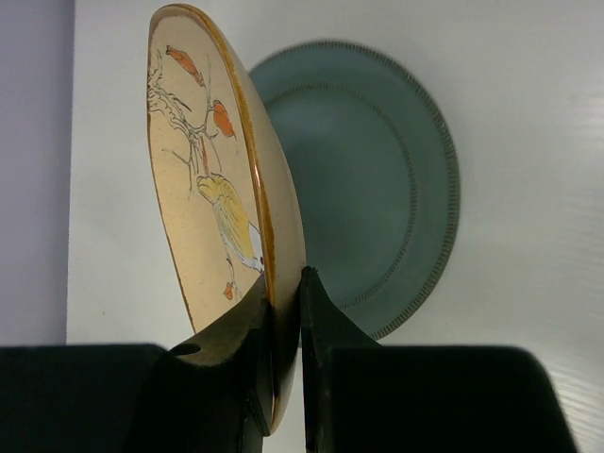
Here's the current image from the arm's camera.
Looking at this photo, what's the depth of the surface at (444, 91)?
227 mm.
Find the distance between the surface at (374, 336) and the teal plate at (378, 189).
99 mm.
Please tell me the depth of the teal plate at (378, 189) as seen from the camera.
248 mm.
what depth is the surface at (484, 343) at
217 mm.
